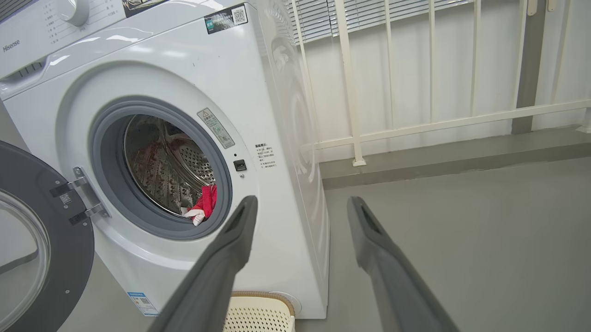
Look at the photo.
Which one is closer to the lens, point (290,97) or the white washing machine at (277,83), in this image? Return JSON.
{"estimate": "white washing machine at (277,83)"}
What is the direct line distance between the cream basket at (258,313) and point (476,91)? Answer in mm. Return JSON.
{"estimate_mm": 1275}
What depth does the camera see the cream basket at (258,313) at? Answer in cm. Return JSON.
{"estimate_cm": 52.9}
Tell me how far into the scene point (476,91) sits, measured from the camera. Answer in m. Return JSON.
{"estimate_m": 1.021}
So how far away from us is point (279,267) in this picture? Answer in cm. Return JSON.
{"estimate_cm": 49.6}
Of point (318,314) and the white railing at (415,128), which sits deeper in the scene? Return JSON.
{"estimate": "white railing at (415,128)"}
